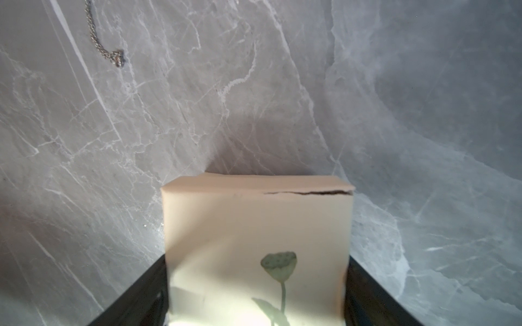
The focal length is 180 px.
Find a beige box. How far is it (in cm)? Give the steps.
Location: (258, 233)
Endpoints: (165, 249), (348, 249)
Span in pixels = 348 - 165 = 183 px
True span ≈ 8.2 cm
Depth = focal length × true span / span in pixels = 180 × 8.2 / 183 = 8.1 cm
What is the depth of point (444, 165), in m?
0.13
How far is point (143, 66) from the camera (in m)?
0.13
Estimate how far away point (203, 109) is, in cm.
13.1
